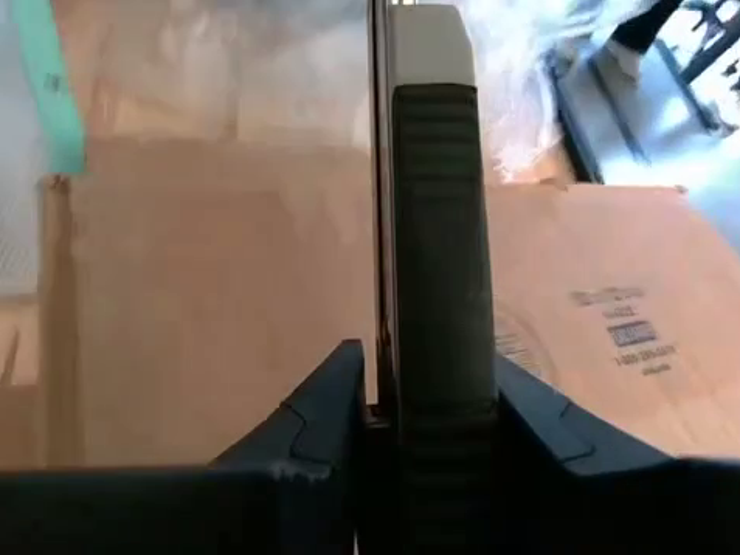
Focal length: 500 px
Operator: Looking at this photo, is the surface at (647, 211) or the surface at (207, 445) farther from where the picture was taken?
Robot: The surface at (647, 211)
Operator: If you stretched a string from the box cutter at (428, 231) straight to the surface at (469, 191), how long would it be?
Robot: 1.0cm
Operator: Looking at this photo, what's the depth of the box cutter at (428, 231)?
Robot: 7.7cm
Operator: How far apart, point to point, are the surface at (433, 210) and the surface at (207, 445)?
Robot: 8.7cm
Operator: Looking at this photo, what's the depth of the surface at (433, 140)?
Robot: 8.1cm
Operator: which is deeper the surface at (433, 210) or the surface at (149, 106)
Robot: The surface at (149, 106)
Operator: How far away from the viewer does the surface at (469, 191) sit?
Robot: 7.9cm
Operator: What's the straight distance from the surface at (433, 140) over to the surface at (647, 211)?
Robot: 21.2cm
